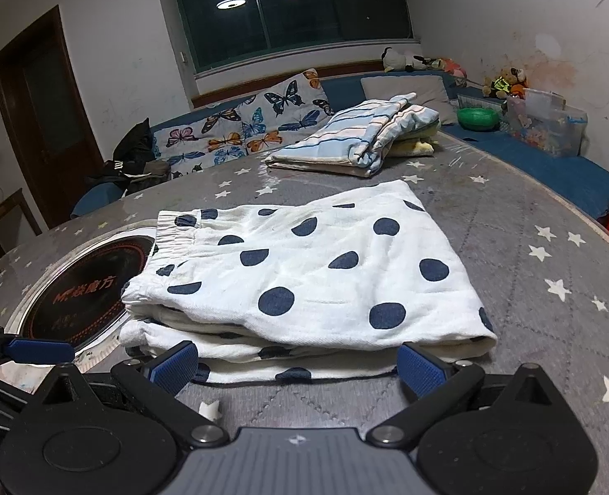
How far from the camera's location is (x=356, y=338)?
0.15 m

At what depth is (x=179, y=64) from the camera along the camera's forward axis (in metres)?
1.76

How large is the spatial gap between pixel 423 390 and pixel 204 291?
13.6cm

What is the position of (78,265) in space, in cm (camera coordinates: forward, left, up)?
(37.4, 33.7, -2.1)

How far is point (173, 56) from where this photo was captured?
1.66 meters

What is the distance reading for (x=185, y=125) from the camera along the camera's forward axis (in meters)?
1.74

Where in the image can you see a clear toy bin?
[546,119]

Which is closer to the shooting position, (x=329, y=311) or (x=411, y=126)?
(x=329, y=311)

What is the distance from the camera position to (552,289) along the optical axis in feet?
0.58

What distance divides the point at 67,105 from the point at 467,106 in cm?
291.5

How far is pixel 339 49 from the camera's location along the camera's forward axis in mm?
2202

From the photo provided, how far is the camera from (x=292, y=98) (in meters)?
1.74

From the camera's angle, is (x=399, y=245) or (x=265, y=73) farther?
(x=265, y=73)

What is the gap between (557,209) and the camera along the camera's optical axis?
25.9 cm

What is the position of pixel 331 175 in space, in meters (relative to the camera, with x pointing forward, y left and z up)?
(0.417, -0.036, 0.099)

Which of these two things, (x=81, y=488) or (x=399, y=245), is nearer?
(x=81, y=488)

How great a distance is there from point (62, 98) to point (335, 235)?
2.69 meters

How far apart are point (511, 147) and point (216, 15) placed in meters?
2.44
